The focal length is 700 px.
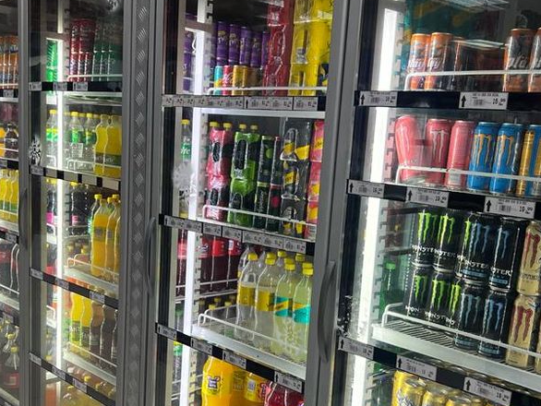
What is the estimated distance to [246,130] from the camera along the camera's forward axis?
103 inches

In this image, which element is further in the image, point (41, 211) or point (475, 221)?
point (41, 211)

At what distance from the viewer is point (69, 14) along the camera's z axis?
340 cm

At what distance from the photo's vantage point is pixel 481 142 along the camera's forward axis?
1.86 meters

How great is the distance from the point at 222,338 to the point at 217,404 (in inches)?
14.0

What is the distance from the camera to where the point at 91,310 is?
343cm

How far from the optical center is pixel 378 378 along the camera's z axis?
2133 millimetres

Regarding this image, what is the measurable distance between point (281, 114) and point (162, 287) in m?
0.82

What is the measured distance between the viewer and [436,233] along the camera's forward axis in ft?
6.52

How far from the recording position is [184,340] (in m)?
2.52

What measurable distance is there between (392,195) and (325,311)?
15.5 inches

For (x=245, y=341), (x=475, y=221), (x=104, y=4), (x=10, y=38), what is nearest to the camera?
(x=475, y=221)

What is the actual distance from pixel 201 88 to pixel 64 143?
3.54 ft

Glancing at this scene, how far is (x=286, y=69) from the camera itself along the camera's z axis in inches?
94.5

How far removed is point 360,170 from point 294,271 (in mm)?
634

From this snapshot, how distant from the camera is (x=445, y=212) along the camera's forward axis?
6.46 feet

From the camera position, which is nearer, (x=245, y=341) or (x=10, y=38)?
(x=245, y=341)

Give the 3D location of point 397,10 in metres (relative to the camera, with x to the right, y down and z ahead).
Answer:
(0.36, -0.54, 2.01)

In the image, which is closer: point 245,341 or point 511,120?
point 511,120

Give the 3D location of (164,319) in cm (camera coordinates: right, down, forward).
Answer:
(-41, 45, 265)

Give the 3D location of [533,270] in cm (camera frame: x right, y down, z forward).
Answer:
(66, 17, 175)

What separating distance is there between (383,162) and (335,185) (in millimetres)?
183

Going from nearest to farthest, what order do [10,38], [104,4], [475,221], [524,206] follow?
[524,206] < [475,221] < [104,4] < [10,38]
